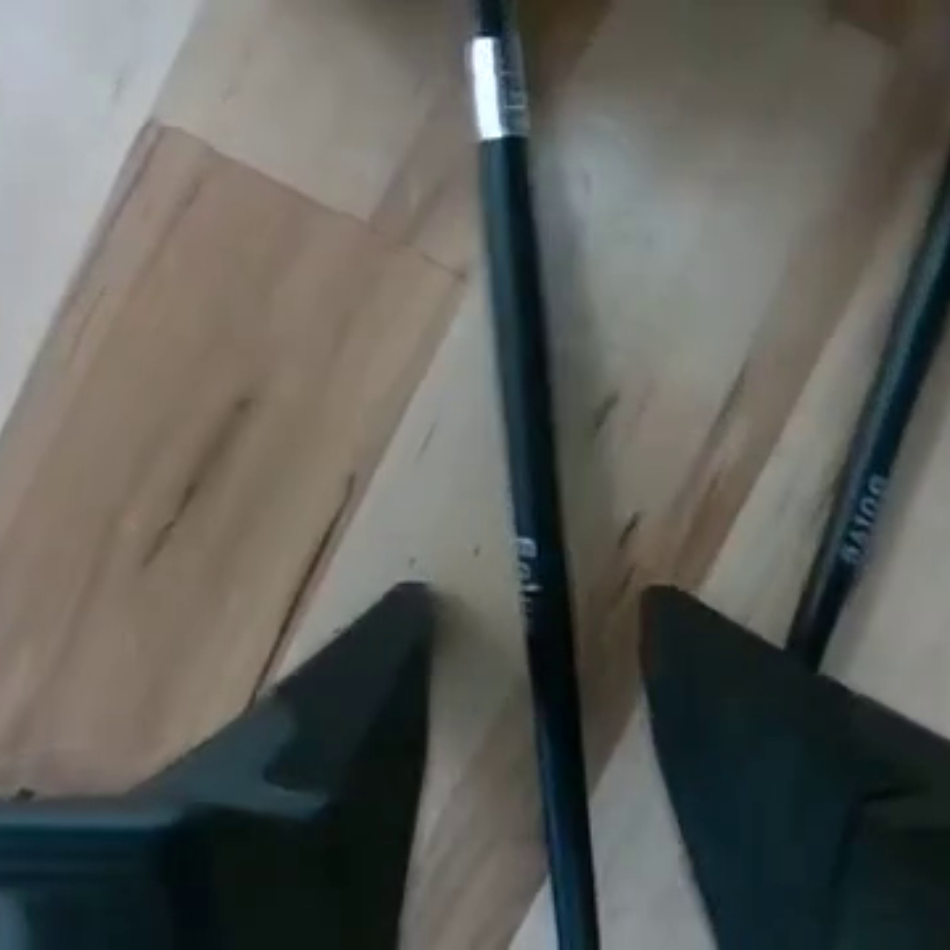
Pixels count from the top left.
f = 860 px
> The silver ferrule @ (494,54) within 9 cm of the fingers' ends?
yes
